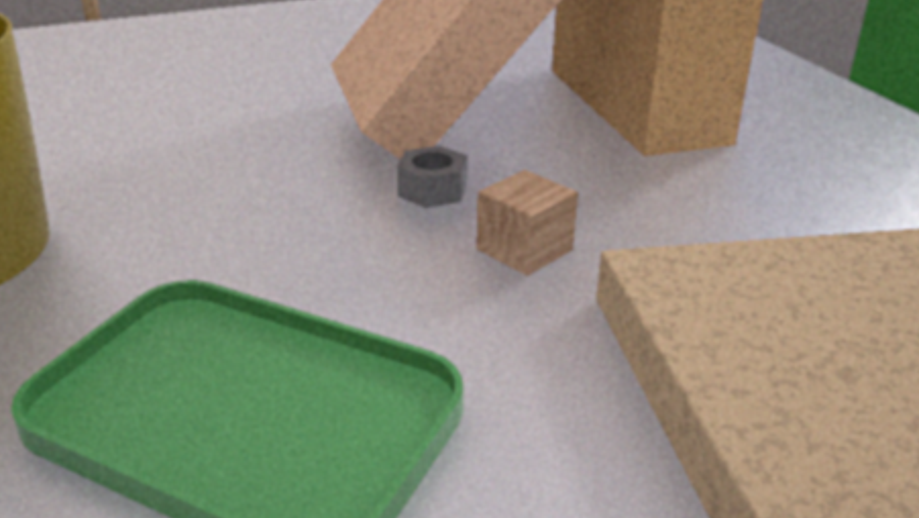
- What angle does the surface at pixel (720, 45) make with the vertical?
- 0°.
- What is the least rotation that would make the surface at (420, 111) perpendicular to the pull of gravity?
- 90°.
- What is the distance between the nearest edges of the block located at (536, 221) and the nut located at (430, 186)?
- 36 mm.
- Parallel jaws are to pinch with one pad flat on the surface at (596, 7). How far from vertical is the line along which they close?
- 90°.
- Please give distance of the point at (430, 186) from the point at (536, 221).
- 75 mm.
